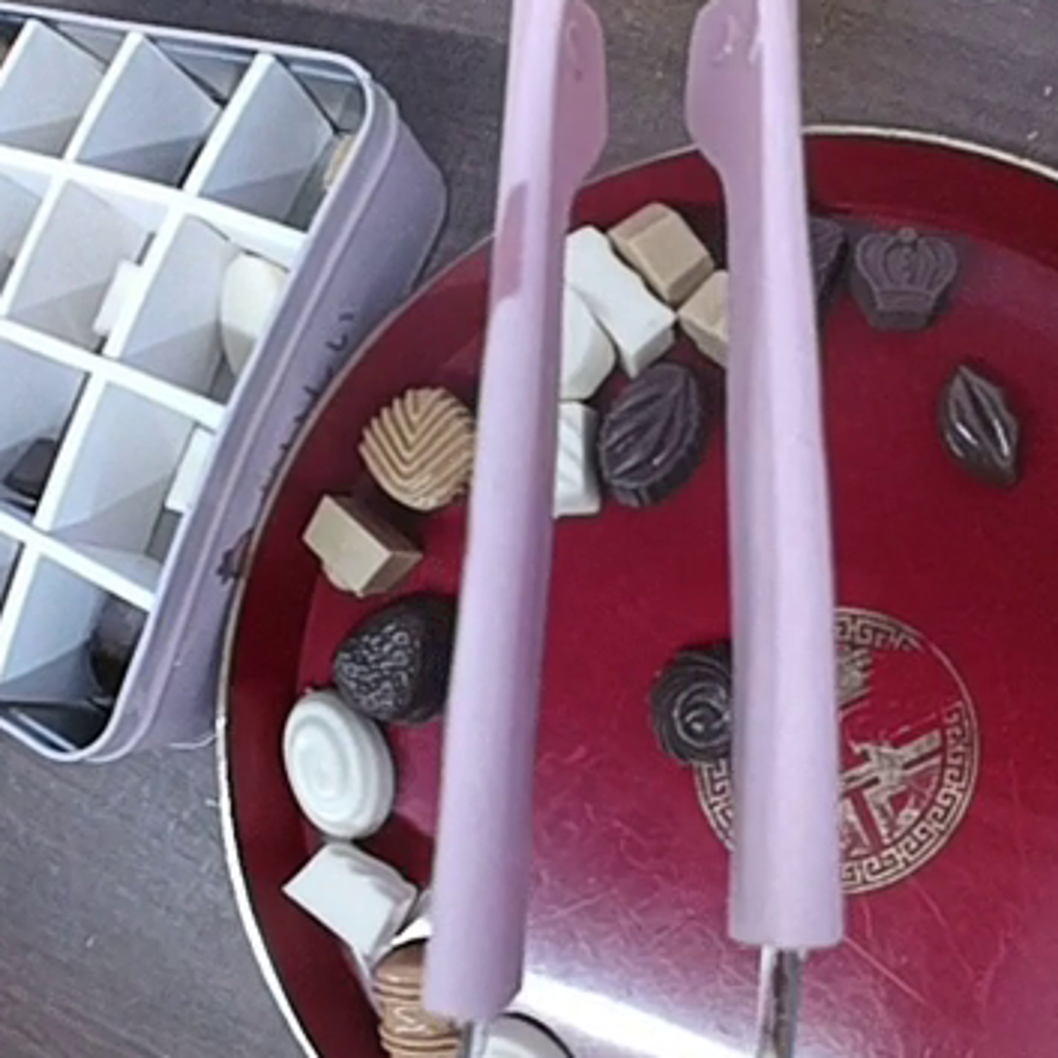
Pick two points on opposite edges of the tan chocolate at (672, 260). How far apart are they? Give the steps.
Actual size: about 2.2 cm
Edge pixels: (634, 217), (696, 286)
Apparent size = sqrt((696 - 634)^2 + (286 - 217)^2) = 93 px
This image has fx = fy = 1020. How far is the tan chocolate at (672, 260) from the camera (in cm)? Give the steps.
Depth = focal length * actual size / apparent size = 1020 * 2.2 / 93 = 24.1 cm
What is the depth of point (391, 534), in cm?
25.3
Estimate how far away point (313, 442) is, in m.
0.242
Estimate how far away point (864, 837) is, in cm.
23.8
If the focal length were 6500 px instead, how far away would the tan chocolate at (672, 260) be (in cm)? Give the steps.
Depth = focal length * actual size / apparent size = 6500 * 2.2 / 93 = 153.8 cm
